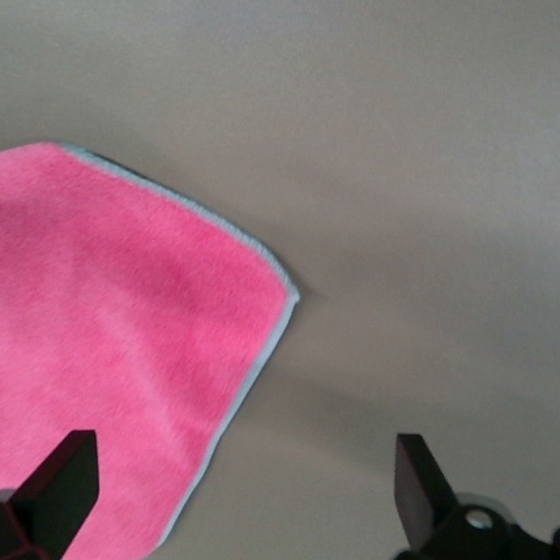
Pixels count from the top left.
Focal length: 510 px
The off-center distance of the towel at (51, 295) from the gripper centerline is 10.8 centimetres to the left.
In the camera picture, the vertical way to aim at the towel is up.
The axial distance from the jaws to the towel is 10.0 centimetres.
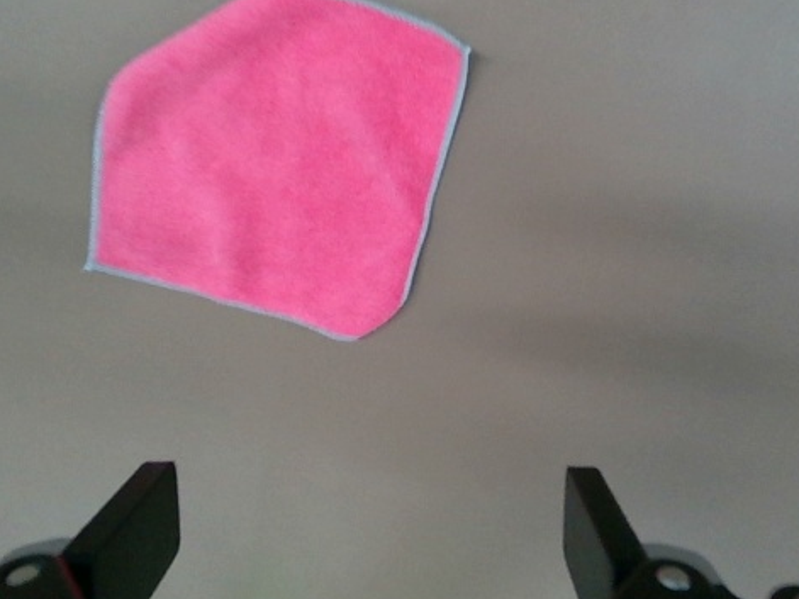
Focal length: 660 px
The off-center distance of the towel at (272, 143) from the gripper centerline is 9.0 centimetres to the left.
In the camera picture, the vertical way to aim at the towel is up.
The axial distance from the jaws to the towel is 30.5 centimetres.
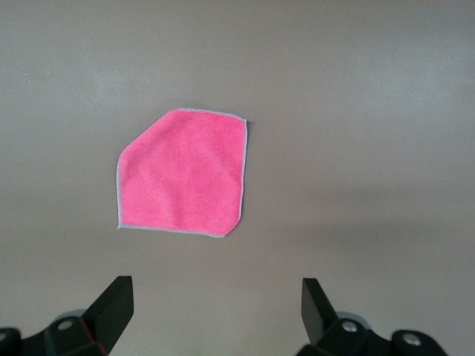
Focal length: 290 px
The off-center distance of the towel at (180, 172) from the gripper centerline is 9.5 centimetres to the left.
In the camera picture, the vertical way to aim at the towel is up.
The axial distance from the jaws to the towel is 38.1 centimetres.
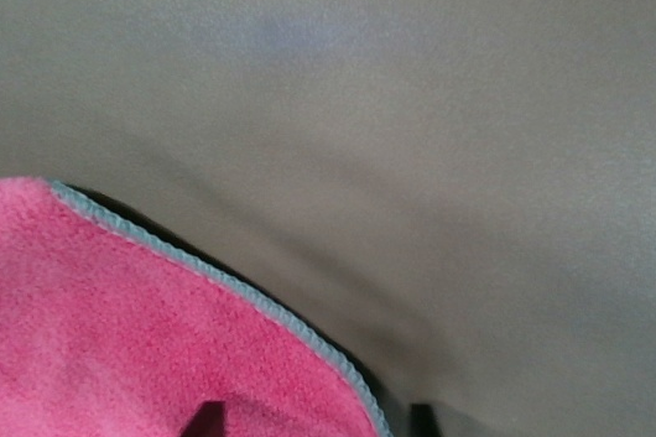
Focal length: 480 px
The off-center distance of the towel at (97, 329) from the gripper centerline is 7.4 centimetres to the left.
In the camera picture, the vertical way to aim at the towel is up.
